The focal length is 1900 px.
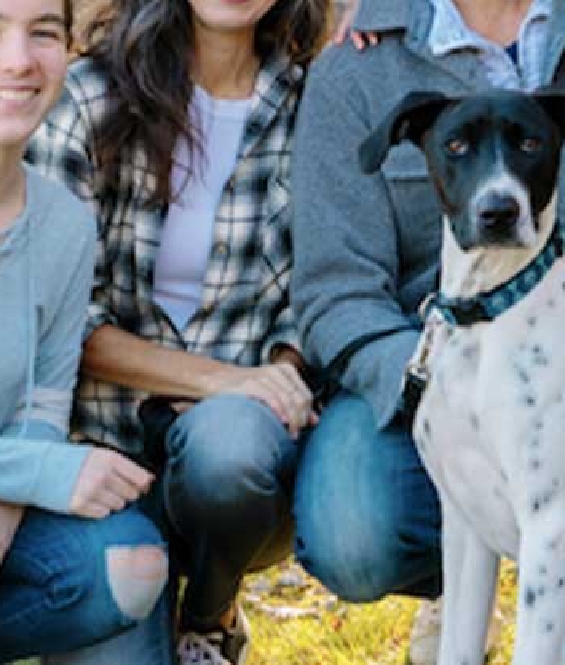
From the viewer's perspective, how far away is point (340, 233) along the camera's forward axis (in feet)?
12.5

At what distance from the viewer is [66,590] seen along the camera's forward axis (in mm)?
3519

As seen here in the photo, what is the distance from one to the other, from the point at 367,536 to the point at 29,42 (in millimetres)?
1144

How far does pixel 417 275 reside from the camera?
3927mm

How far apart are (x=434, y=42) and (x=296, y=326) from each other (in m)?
0.65

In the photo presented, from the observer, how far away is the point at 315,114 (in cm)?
385

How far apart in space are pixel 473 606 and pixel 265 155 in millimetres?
1059

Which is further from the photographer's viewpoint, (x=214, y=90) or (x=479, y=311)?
(x=214, y=90)

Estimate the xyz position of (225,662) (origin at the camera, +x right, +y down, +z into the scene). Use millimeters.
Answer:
(-118, 693, 4036)

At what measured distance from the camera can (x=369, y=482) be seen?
3.70m

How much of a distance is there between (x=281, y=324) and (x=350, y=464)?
421 millimetres

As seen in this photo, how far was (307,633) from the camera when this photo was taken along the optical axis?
4345 millimetres

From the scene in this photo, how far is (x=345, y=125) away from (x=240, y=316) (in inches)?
18.8

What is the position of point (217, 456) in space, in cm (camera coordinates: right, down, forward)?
(-12, 24, 368)

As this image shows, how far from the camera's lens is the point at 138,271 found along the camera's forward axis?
3.94m

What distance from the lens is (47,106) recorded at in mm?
3542

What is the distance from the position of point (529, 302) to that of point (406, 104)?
0.41m

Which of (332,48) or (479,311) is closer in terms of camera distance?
(479,311)

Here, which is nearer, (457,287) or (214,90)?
(457,287)

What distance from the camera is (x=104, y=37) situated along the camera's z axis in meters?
3.93

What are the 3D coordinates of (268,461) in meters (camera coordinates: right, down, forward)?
(-0.03, 0.25, 3.73)
